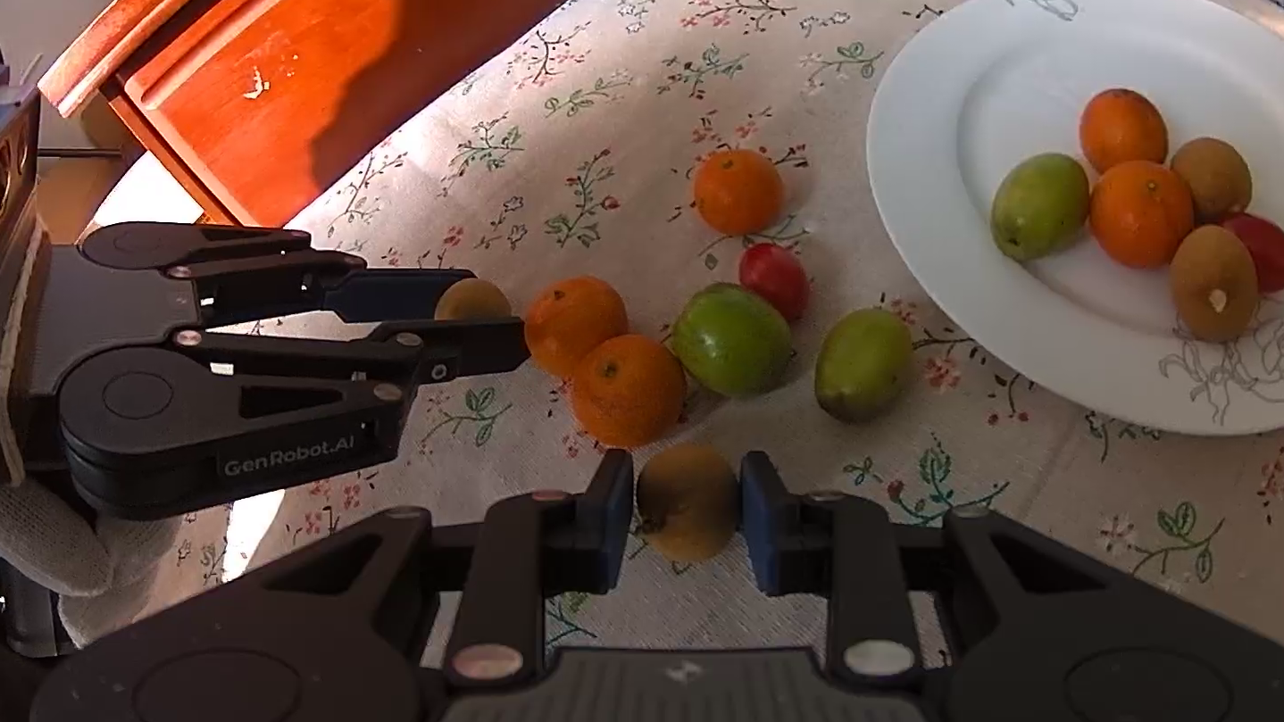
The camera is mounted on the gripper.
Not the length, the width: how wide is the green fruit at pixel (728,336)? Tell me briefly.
Approximately 32 mm.
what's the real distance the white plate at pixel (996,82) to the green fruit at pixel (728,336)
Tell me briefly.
About 147 mm, straight-line.
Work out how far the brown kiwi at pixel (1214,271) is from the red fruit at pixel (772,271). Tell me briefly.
They're about 128 mm apart.
